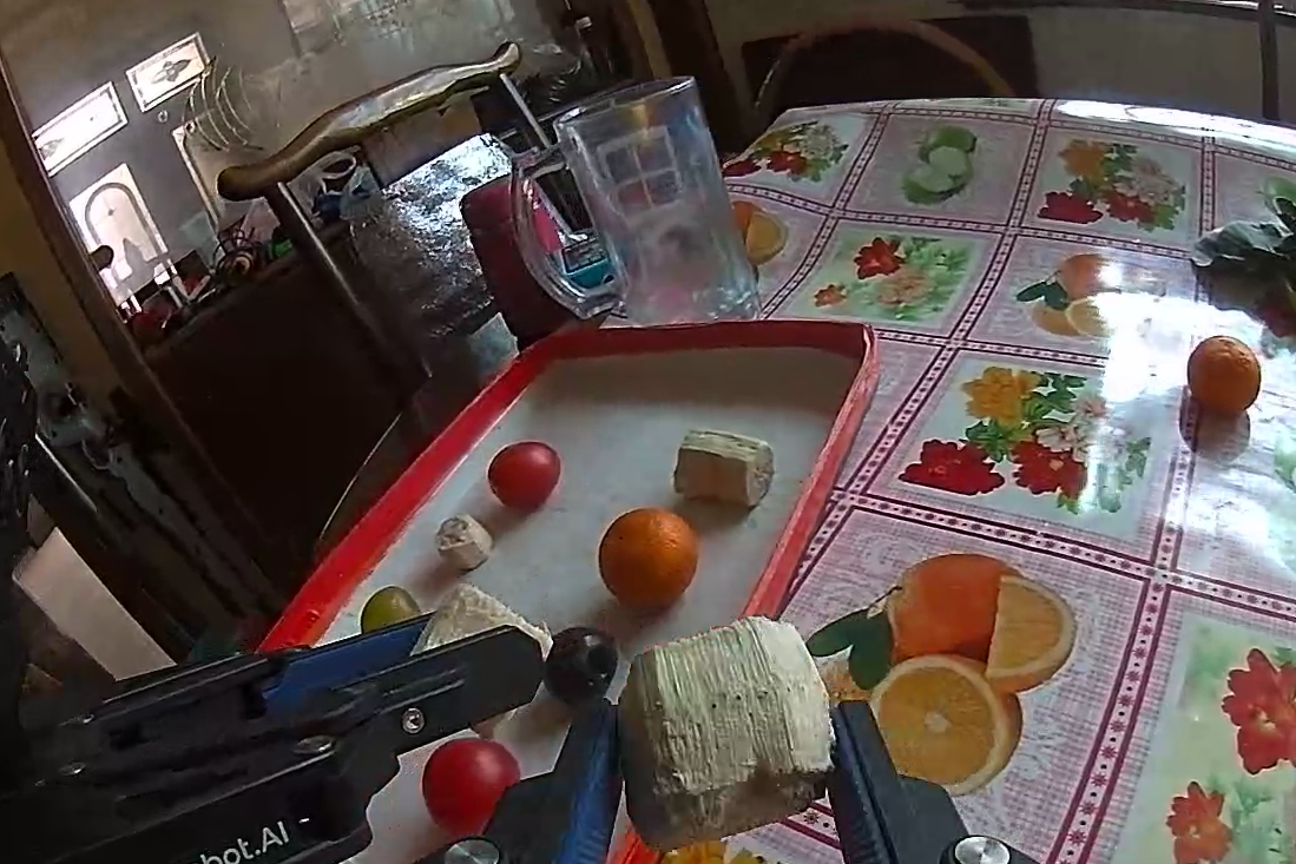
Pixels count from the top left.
the held chunks near (725, 736) distance to camera = 10.1 centimeters
the held chunks near (725, 736) physical width = 3.2 centimeters
